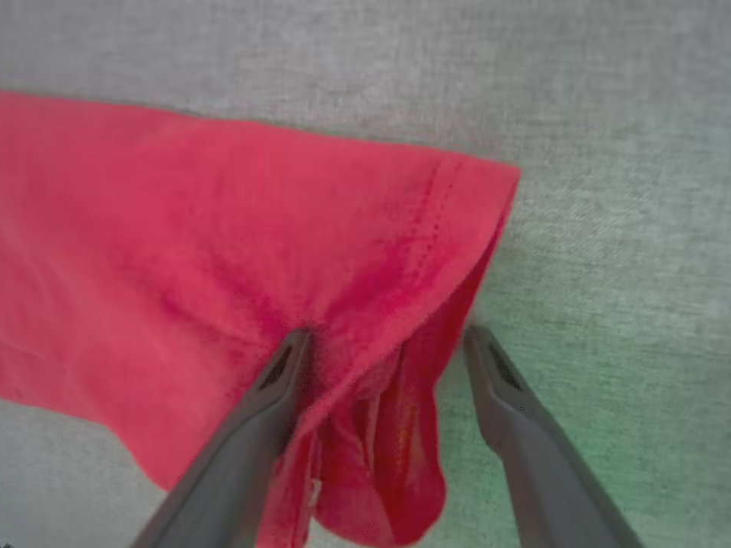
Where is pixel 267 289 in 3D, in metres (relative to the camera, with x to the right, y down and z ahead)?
(-0.028, 0.005, 0.110)

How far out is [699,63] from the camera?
8.2cm

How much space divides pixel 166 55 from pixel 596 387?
159 mm

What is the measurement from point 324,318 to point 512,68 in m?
0.082

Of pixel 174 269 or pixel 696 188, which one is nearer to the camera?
pixel 696 188

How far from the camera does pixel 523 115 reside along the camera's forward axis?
0.093 metres

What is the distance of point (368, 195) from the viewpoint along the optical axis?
97mm

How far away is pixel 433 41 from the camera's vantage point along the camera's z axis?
0.322 ft

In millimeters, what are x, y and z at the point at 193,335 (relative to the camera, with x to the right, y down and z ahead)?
(-52, 19, 115)

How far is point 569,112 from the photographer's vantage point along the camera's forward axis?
0.090 meters

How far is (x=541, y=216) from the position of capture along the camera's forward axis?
0.093 meters

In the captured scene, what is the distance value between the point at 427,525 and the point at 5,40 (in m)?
0.230

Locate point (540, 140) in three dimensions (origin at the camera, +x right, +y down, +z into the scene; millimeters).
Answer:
(44, -33, 92)

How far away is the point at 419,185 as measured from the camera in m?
0.093

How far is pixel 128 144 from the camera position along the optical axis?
0.396ft

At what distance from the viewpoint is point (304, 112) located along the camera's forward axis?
0.353 feet

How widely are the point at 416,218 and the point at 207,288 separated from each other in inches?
2.67

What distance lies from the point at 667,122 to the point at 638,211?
0.022 m

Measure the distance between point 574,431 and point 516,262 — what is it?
1.82 inches
